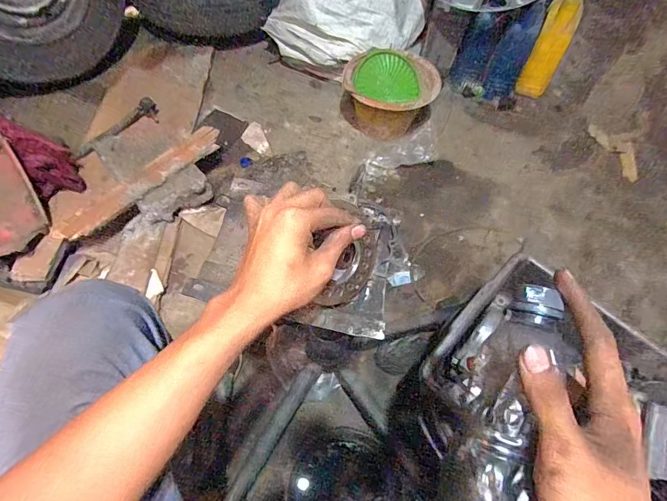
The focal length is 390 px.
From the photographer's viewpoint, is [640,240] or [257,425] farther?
[640,240]

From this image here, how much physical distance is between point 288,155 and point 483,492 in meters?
0.962

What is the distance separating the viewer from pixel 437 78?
1.044 meters

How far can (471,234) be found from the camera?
3.191 ft

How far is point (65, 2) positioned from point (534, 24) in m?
1.313

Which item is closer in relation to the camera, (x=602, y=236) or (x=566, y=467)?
(x=566, y=467)

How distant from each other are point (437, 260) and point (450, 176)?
0.864 ft

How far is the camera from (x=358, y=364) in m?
0.821

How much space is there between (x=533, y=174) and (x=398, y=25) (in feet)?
1.872

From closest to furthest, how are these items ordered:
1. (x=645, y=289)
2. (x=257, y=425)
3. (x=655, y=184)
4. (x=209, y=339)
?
(x=209, y=339) → (x=257, y=425) → (x=645, y=289) → (x=655, y=184)

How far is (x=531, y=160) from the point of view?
1104 millimetres

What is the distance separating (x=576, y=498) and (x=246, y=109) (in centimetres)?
117.0

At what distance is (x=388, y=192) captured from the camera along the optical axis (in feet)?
3.370

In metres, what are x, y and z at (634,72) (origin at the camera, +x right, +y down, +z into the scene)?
(1.065, -0.630, 1.364)

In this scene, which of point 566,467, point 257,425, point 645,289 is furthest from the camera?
point 645,289

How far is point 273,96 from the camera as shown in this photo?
1.201 metres

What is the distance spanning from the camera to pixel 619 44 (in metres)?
1.478

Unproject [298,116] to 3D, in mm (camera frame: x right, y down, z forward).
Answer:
(-105, -401, 1156)

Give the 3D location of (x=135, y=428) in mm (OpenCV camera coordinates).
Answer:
(-140, 126, 273)

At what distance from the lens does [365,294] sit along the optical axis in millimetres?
454

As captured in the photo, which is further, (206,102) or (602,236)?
(206,102)

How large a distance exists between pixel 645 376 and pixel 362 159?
30.69 inches

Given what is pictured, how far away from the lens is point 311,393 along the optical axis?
771 millimetres
